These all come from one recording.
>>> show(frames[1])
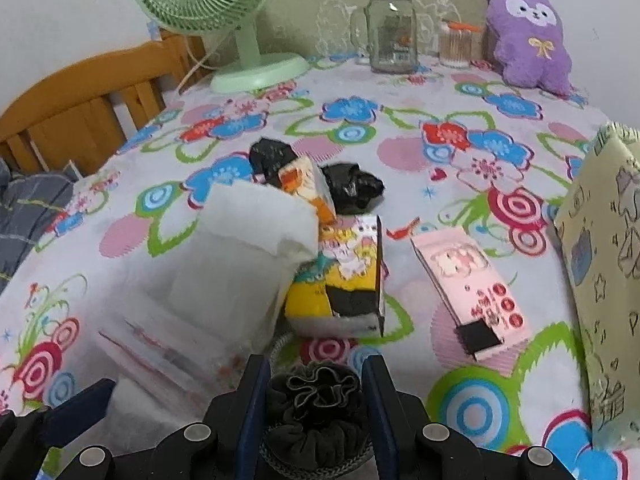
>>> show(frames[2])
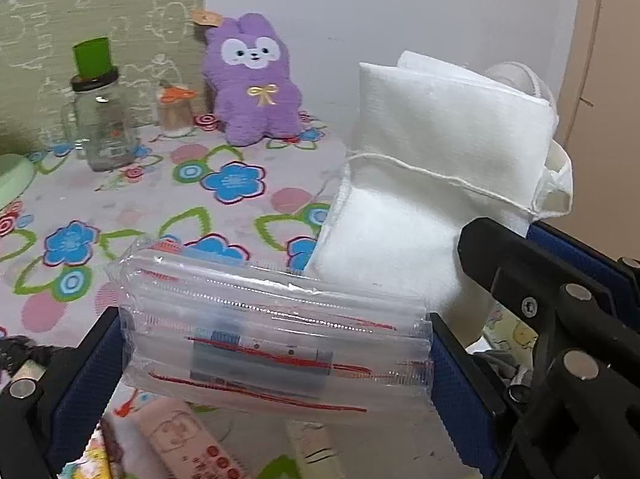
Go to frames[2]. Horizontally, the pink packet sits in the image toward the left.
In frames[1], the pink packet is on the right.
